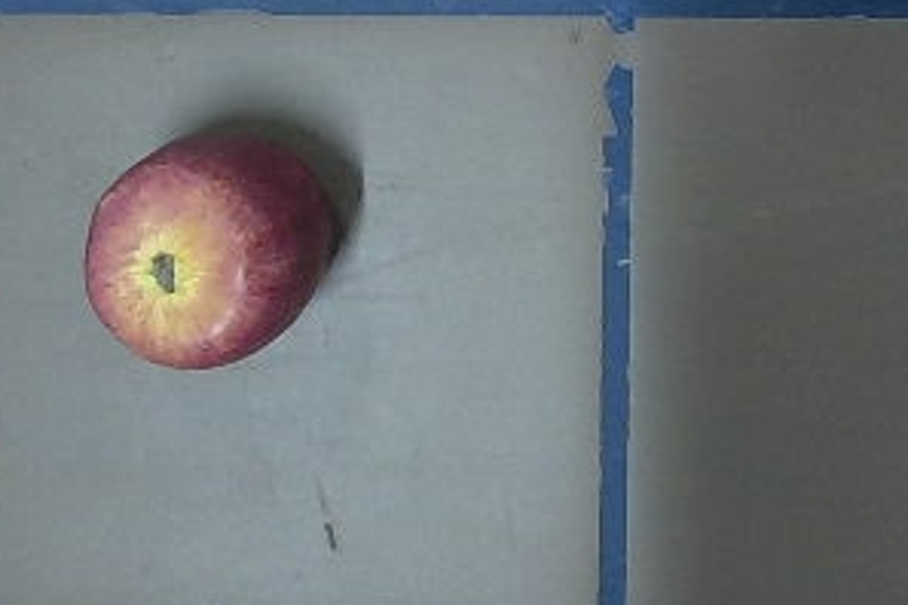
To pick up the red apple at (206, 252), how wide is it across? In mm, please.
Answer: 82 millimeters
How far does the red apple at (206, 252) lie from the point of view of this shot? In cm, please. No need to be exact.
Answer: 43 centimeters
